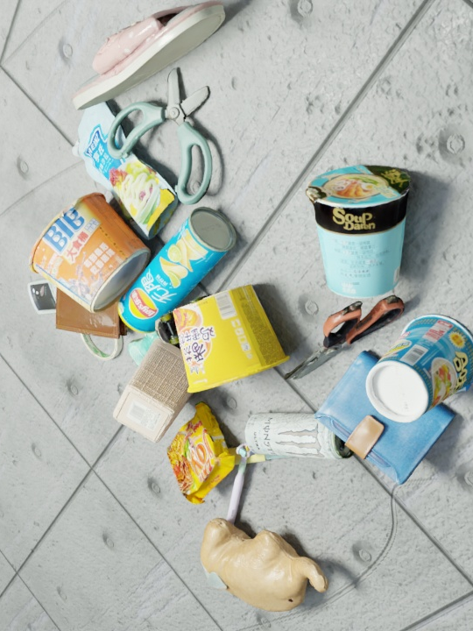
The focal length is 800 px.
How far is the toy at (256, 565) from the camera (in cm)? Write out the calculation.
Opposite edges: (205, 527), (304, 600)
Real span across the line of sight: about 18.0 cm
Apparent span = sqrt((304 - 205)^2 + (600 - 527)^2) = 123 px
Distance from the camera = focal length * real span / apparent span = 800 * 18.0 / 123 = 117.1 cm
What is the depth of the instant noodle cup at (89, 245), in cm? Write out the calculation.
Opposite edges: (102, 194), (40, 276)
Real span across the line of sight: about 14.5 cm
Apparent span = sqrt((102 - 40)^2 + (276 - 194)^2) = 103 px
Distance from the camera = focal length * real span / apparent span = 800 * 14.5 / 103 = 112.6 cm
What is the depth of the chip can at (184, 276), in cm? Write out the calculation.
Opposite edges: (225, 216), (124, 324)
Real span across the line of sight: about 20.2 cm
Apparent span = sqrt((225 - 124)^2 + (324 - 216)^2) = 148 px
Distance from the camera = focal length * real span / apparent span = 800 * 20.2 / 148 = 109.2 cm
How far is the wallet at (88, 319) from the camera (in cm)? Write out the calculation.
Opposite edges: (55, 314), (126, 330)
Real span across the line of sight: about 11.2 cm
Apparent span = sqrt((126 - 55)^2 + (330 - 314)^2) = 73 px
Distance from the camera = focal length * real span / apparent span = 800 * 11.2 / 73 = 122.7 cm
